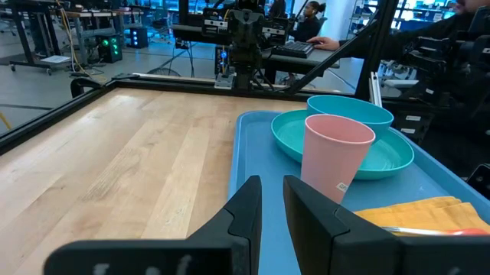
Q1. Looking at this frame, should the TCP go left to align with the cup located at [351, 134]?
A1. No.

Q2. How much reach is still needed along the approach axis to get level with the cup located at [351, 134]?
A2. 0.212 m along the approach axis.

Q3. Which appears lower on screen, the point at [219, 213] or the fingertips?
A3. The point at [219, 213] is lower in the frame.

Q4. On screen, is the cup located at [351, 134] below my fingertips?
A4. No.

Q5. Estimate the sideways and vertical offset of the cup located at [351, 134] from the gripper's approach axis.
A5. It's 0.126 m to the right and 0.049 m down in the gripper's frame.

